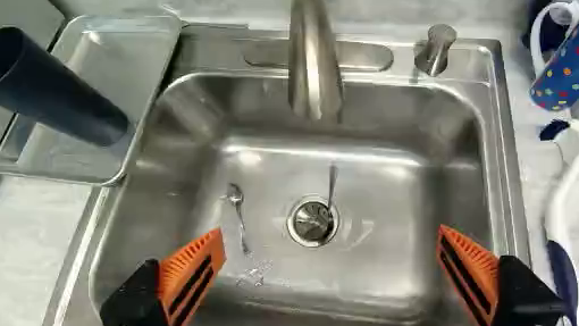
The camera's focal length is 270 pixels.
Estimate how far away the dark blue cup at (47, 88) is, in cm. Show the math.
Actual size ≈ 8.0 cm
Edges: (33, 119), (60, 61)
Apparent size = √((60 - 33)² + (119 - 61)²) = 64 px
Distance from the camera = focal length × actual size / apparent size = 270 × 8.0 / 64 = 33.8 cm
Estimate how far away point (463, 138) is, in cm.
44.1
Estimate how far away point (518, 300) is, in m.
0.109
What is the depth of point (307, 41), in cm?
22.4
